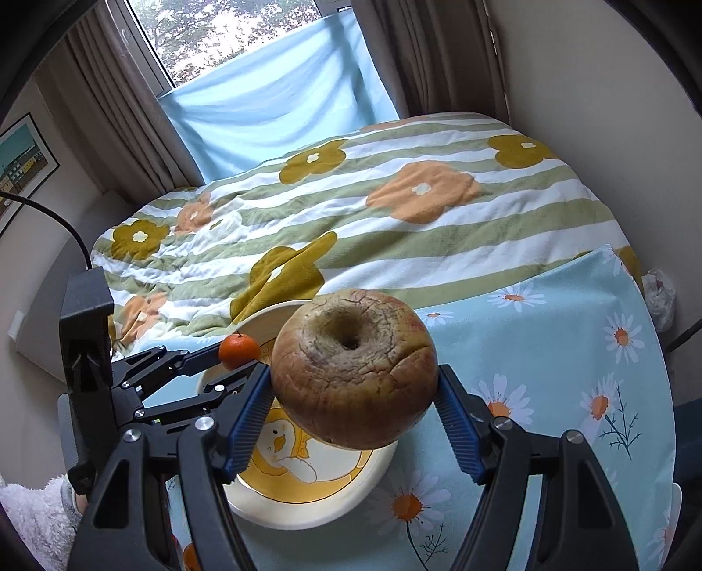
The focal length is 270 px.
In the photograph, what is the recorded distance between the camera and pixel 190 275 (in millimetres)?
778

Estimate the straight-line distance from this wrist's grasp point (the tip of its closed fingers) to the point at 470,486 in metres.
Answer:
0.13

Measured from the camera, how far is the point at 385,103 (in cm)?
109.2

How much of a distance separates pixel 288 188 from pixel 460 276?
0.65 m

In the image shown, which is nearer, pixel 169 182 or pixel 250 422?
pixel 250 422

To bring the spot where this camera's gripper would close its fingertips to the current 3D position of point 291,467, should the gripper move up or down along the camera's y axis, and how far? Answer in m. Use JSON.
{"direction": "down", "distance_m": 0.103}

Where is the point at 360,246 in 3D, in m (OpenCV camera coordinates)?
(0.019, -0.111, 0.554)

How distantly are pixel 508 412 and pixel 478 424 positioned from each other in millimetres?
135

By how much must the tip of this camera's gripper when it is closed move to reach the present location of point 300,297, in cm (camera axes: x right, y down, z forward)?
(-10.6, -4.1, 41.8)

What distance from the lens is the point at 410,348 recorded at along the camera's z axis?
95mm

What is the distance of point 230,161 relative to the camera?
1271mm

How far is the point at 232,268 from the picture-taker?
704mm

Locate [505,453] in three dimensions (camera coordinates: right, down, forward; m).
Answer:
(0.043, 0.043, 0.057)

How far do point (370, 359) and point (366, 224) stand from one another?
1.751 feet

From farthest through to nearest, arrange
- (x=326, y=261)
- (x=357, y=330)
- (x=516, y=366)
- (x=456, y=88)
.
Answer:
(x=456, y=88) > (x=326, y=261) > (x=516, y=366) > (x=357, y=330)

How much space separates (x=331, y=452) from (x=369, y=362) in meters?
0.14

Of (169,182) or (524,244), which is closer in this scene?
(524,244)

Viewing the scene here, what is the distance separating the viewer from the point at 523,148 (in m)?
0.60

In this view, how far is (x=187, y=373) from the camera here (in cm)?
18.7

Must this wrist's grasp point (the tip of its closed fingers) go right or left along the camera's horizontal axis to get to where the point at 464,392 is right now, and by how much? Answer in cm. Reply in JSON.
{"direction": "right", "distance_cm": 4.1}

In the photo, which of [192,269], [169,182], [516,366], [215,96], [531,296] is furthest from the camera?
[169,182]

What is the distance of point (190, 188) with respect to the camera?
1.21 m

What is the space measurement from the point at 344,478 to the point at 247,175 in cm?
112.7

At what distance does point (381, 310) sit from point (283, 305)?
16.4 centimetres

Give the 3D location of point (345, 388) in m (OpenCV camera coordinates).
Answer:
(-0.002, 0.029, 0.087)

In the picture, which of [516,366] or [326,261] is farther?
[326,261]

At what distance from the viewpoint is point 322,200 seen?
733 millimetres
